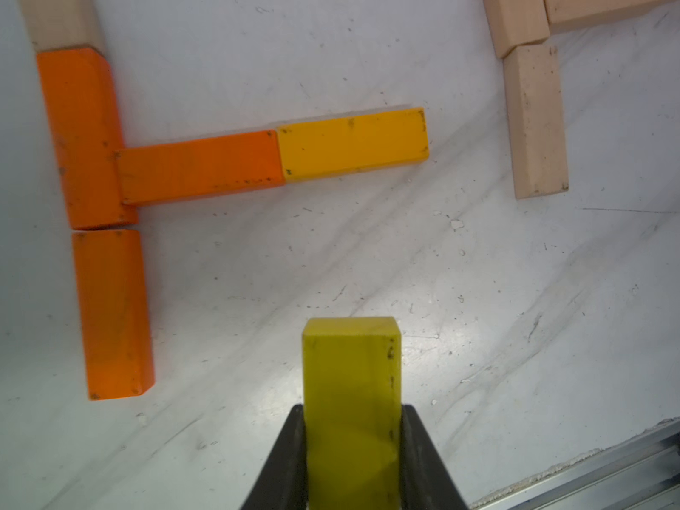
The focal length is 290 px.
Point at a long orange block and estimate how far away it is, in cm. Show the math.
Location: (231, 163)
Edge pixels: (119, 178), (280, 157)
Apparent span = sqrt((280 - 119)^2 + (178 - 157)^2) = 162 px
Actual span: about 8.9 cm
Distance from the camera = focal length * actual span / apparent span = 290 * 8.9 / 162 = 15.9 cm
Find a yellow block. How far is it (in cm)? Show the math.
Location: (353, 408)
Edge pixels: (304, 414), (401, 413)
Apparent span = sqrt((401 - 304)^2 + (414 - 413)^2) = 97 px
Actual span: about 2.7 cm
Distance from the camera = focal length * actual span / apparent span = 290 * 2.7 / 97 = 8.1 cm
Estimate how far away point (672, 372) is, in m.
0.217
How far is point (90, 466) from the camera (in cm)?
17.3
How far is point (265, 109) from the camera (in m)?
0.175
